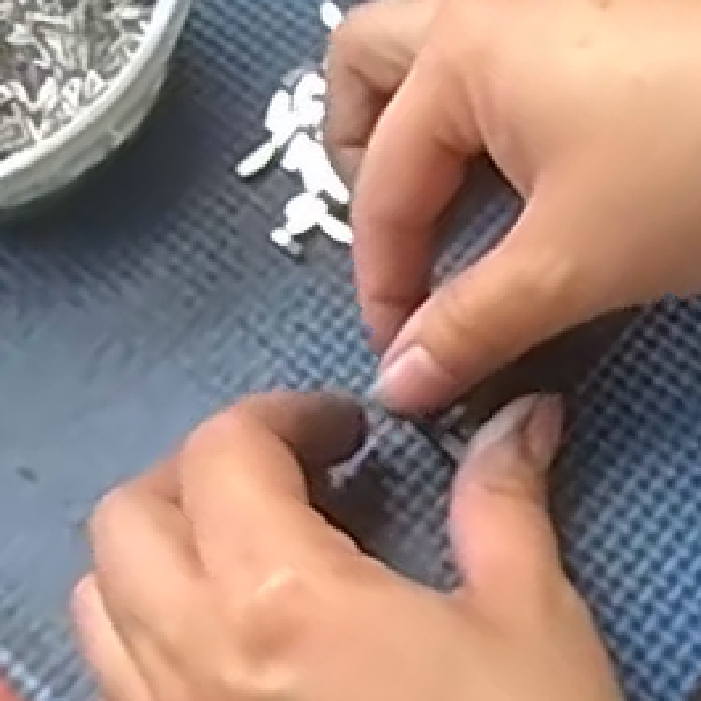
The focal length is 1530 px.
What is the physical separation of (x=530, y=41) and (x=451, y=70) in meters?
0.019

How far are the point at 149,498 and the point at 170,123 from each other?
0.355 ft

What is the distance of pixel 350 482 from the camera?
1.074 ft

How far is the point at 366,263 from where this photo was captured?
315mm

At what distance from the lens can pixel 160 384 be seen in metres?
0.346

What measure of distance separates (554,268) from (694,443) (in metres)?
0.061

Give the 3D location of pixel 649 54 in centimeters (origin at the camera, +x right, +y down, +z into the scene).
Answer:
(5.2, -5.2, 26.1)

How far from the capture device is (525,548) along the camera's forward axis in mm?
286

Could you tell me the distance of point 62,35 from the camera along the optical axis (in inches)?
14.05

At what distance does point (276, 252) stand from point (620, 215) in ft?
0.349

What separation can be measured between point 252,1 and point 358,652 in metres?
0.188

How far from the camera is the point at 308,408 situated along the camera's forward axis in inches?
12.10

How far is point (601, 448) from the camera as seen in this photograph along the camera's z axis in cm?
31.7

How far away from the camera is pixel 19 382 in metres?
0.354

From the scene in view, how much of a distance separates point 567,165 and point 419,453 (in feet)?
0.272

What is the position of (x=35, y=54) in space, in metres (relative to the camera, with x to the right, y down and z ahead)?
(-0.071, -0.068, 0.357)

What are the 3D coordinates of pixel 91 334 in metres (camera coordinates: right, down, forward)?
(-0.057, -0.004, 0.355)

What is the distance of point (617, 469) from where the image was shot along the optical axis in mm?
315
